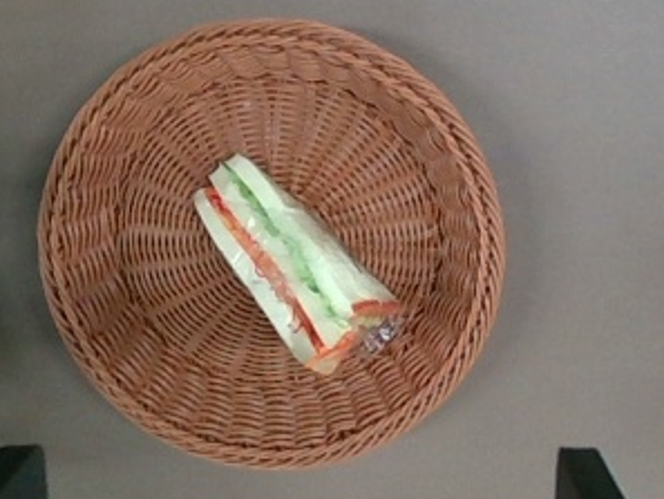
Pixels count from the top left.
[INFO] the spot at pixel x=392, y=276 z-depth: 0.591m.
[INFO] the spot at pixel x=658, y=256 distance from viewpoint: 0.592m.
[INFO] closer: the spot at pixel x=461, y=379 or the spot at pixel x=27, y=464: The spot at pixel x=27, y=464.
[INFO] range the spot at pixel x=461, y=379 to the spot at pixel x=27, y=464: 0.440m.
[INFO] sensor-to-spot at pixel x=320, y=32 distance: 0.508m.
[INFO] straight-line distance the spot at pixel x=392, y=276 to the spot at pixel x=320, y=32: 0.175m.
